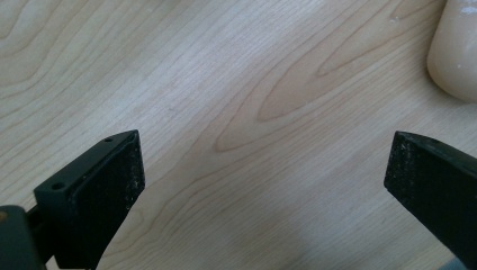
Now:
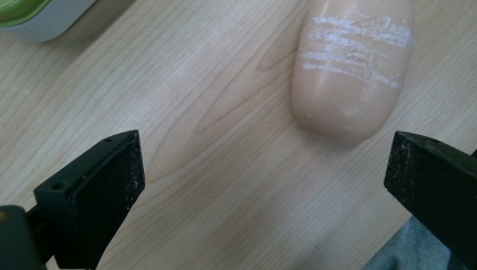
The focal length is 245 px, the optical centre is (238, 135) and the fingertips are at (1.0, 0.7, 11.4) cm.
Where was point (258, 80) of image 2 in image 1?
[389, 29]
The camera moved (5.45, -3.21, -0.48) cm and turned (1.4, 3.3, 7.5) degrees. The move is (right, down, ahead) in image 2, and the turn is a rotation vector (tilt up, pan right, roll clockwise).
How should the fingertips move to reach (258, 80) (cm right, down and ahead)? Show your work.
In image 1: (389, 29)
Lens distortion: small
With the camera's turn undone = (389, 29) rotated by (-1.4, -3.3, -7.5) degrees = (355, 22)
Parallax in x = 355 - 258 = 97 px
Pixels from centre = 355 - 238 = 117 px
Depth = (focal length · move right - pixels from centre · move ahead) / parallax = (245 · 5.45 - 117 · (-0.48)) / 97 = (1335.25 - (-56.16)) / 97 = 1391.41 / 97 = 14.3 cm
Right of the camera = (x - centre x) · depth / focal length = (258 - 238) · 14.3 / 245 = 1.2 cm
Down from the camera = (y - centre y) · depth / focal length = (80 - 135) · 14.3 / 245 = -3.2 cm
From the fingertips = (right, down, depth) - fingertips = (1.2, -3.2, 14.3) - (1.0, 0.7, 11.4) = (0.2, -3.9, 2.9) cm
Between the fingers? no
